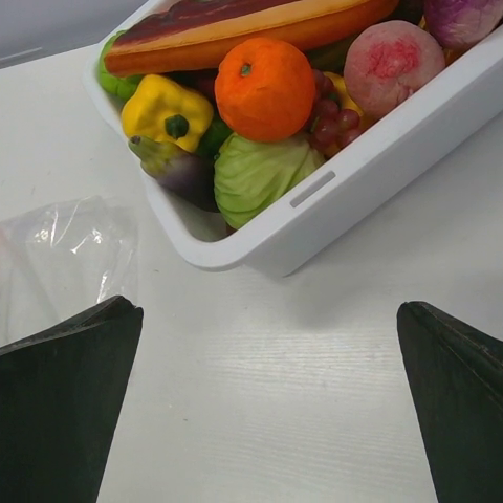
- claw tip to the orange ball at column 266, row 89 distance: 19.5 centimeters.
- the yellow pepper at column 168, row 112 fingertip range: 28.4 centimeters.
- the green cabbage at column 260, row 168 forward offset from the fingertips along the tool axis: 18.9 centimeters.
